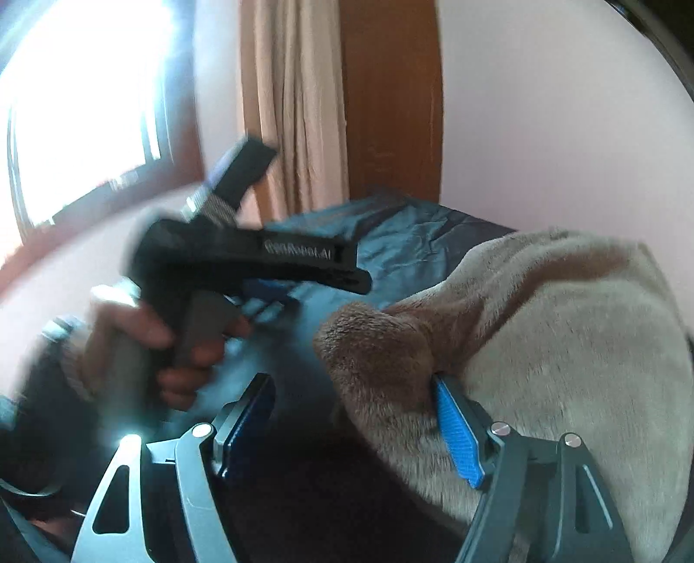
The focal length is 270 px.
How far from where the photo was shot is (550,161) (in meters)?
0.943

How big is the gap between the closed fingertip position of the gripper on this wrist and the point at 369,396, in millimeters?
26

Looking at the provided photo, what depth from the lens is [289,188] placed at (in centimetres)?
83.4

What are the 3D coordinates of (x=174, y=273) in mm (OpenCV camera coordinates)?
(-87, -14, 108)

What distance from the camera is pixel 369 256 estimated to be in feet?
0.966

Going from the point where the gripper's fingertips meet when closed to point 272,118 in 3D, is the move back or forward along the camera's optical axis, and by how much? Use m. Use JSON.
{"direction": "forward", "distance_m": 0.528}

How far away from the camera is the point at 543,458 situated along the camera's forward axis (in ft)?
0.168

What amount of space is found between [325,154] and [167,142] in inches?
27.69

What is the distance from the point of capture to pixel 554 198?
1014 millimetres

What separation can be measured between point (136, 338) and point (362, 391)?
114 mm

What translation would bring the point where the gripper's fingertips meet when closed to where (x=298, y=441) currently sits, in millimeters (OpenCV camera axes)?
(-33, 44, 8)

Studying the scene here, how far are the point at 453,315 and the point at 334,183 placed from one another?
3.319ft

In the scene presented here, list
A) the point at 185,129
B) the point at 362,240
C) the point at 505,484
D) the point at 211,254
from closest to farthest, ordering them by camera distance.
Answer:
the point at 505,484, the point at 211,254, the point at 362,240, the point at 185,129

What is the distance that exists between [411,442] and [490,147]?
5.380 ft

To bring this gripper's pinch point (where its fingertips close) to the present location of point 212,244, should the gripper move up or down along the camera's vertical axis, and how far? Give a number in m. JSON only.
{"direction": "up", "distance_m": 0.062}

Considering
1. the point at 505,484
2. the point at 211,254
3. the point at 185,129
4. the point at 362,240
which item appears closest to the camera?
the point at 505,484

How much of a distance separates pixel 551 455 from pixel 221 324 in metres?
0.162

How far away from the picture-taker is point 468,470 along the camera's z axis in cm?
6.3

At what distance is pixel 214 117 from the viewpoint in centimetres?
72.0

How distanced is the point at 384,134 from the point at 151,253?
143.7 cm

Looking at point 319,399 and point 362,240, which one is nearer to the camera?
point 319,399

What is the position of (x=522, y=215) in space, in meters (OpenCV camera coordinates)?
(0.953, -0.491, 1.216)

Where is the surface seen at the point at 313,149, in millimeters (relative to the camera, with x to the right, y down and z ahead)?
(-136, -529, 798)

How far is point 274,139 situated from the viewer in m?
0.702

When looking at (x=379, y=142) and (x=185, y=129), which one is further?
(x=379, y=142)

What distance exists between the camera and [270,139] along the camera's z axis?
2.274ft
